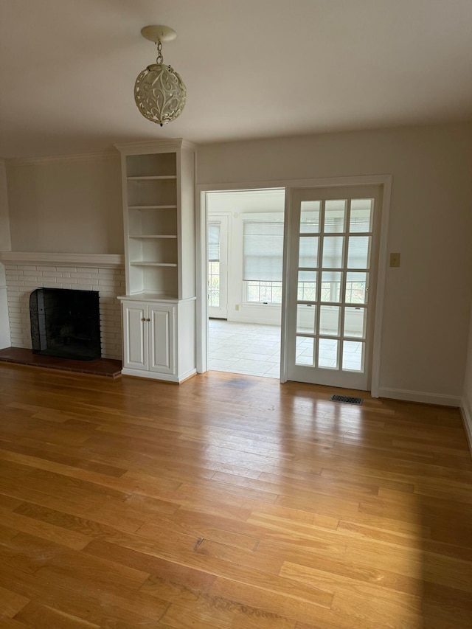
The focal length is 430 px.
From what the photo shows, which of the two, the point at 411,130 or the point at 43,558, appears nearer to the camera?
the point at 43,558

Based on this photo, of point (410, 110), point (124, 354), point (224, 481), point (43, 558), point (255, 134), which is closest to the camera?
point (43, 558)

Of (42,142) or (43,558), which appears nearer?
(43,558)

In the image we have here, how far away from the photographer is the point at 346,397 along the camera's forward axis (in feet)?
13.5

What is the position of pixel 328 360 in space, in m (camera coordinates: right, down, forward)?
(0.94, 0.47, 4.36)

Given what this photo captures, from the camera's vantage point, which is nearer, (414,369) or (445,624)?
(445,624)

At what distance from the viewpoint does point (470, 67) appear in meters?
2.46

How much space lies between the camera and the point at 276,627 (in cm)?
165

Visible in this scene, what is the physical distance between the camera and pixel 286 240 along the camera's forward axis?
433cm

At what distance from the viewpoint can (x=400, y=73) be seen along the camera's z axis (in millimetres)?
2553

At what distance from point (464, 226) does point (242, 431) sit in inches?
100

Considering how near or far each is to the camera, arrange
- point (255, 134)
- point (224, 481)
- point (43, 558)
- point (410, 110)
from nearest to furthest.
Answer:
point (43, 558)
point (224, 481)
point (410, 110)
point (255, 134)

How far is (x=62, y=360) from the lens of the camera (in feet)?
16.7

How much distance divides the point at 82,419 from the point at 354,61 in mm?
3234

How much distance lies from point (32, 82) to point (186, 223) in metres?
1.98

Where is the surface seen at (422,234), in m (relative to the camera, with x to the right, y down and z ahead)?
(1.64, -0.71, 3.79)

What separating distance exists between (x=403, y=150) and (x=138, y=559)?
3657 mm

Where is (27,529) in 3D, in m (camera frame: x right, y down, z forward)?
(-1.07, 1.11, 2.21)

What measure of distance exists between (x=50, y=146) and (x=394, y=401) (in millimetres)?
4369

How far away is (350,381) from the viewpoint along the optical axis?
169 inches

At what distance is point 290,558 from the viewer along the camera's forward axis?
2.02 m

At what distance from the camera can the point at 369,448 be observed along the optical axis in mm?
3104

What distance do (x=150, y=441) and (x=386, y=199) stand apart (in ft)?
9.43
